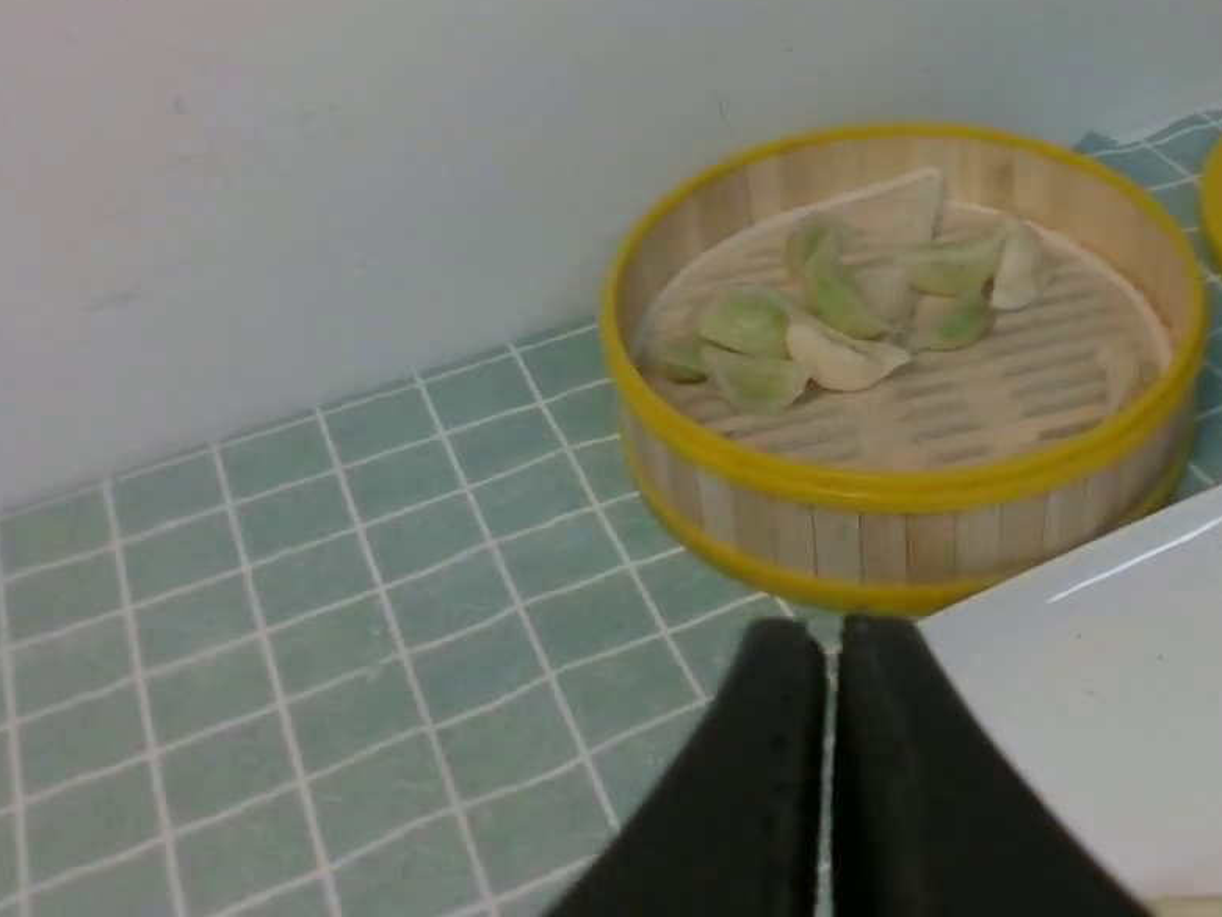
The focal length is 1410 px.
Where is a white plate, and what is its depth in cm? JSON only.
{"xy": [1138, 660], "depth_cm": 53.1}
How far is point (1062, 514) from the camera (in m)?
0.541
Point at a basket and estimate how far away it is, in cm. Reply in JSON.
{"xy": [879, 499], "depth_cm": 51.6}
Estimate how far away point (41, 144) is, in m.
0.543
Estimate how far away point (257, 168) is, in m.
0.589
